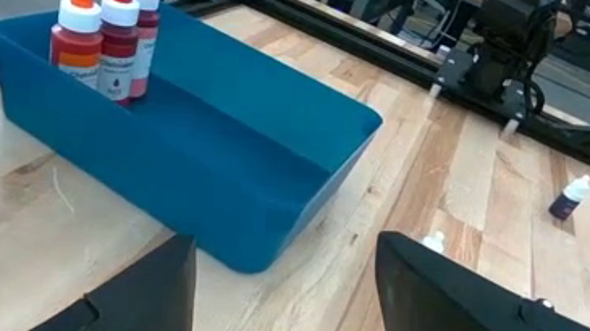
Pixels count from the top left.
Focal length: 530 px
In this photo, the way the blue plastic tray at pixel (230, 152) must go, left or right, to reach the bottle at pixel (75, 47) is left.
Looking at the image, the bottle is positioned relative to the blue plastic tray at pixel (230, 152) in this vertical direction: up.
